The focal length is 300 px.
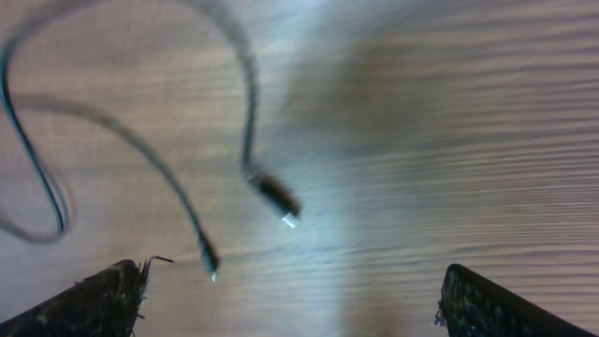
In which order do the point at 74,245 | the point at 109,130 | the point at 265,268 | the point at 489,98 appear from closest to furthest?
the point at 489,98 < the point at 109,130 < the point at 265,268 < the point at 74,245

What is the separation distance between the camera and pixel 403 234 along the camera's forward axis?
24.0 cm

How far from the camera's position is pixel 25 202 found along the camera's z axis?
11.33 inches

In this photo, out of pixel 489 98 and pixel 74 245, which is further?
pixel 74 245

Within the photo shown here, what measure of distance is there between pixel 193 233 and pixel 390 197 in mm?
174

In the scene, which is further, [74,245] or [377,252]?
[74,245]

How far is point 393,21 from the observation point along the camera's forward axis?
0.176 metres

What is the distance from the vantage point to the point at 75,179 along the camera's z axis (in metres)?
0.266

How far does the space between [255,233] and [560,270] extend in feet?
0.796

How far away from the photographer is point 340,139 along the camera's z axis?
21.3 centimetres

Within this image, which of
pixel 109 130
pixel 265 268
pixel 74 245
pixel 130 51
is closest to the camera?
pixel 130 51

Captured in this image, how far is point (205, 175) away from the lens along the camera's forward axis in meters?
0.243

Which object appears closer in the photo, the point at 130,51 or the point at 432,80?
the point at 432,80

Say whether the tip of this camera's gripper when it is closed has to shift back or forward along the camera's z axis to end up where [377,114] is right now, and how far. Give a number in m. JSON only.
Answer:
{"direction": "forward", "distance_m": 0.107}

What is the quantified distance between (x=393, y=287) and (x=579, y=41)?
0.702 feet

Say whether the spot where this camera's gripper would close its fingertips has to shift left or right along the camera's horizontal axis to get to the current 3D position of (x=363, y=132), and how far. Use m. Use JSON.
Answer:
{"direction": "right", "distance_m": 0.046}

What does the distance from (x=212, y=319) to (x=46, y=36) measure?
11.52 inches

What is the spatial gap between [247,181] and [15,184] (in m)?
0.226

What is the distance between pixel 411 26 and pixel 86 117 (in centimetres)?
24.3

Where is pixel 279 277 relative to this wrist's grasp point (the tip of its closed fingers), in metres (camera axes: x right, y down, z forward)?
(-0.016, 0.067, 0.186)

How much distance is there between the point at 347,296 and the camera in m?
0.279

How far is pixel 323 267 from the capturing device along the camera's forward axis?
10.54 inches

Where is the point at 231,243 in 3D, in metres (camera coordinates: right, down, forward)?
(-0.058, 0.069, 0.271)

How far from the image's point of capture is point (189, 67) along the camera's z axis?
20.7 cm

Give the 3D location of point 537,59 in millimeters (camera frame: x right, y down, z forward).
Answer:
(139, -62, 173)

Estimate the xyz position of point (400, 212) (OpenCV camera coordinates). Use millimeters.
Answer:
(79, 35, 232)

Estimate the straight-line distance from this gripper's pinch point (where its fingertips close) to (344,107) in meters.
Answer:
0.135
